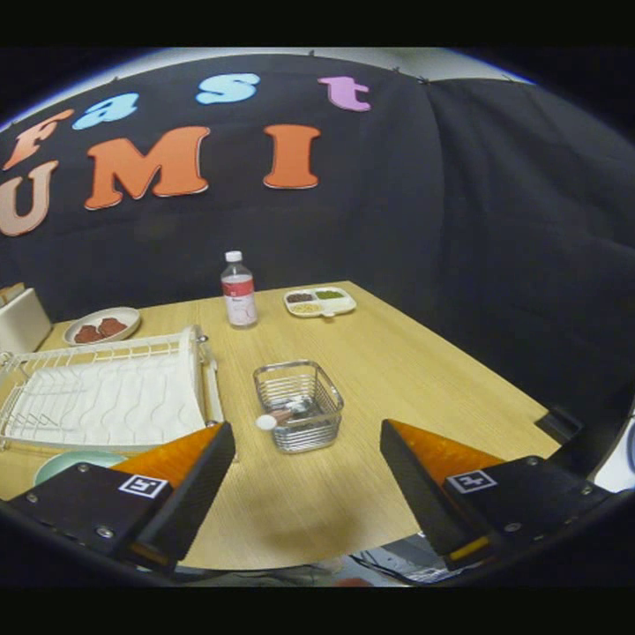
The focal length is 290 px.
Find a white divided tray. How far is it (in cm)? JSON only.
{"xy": [320, 302], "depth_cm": 63.3}
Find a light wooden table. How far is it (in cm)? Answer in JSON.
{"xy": [395, 388], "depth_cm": 37.2}
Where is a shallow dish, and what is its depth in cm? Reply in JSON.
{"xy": [102, 325], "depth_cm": 54.9}
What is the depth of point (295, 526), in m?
0.20
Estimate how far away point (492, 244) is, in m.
0.63
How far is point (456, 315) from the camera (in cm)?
81.7
